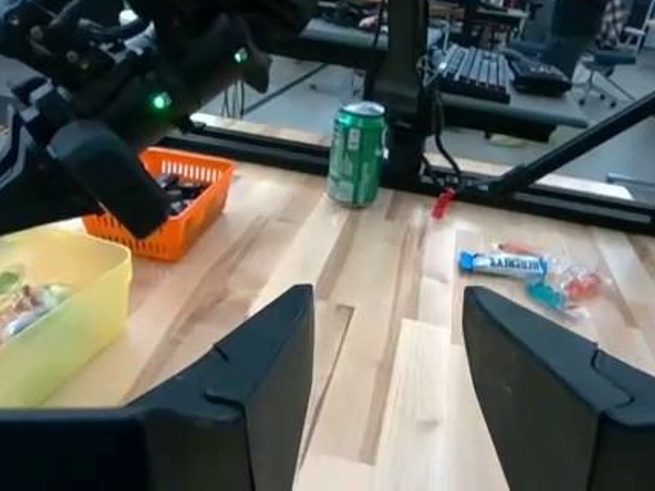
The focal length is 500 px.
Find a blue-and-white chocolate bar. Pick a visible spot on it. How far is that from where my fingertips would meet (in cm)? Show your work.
Where the fingertips would meet: at (391, 307), depth ≈ 11.0 cm
Blue-and-white chocolate bar: at (499, 263), depth ≈ 52.3 cm
Forward = object depth - fingertip depth = 52.3 - 11.0 = 41.3 cm
Right of the fingertips ≈ 15.2 cm
Down from the fingertips ≈ 2.7 cm
Distance = sqrt(forward^2 + right^2 + down^2) = sqrt(41.3^2 + 15.2^2 + 2.7^2) = 44.1 cm
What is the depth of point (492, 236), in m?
0.605
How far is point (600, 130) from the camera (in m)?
0.616
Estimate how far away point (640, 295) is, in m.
0.521
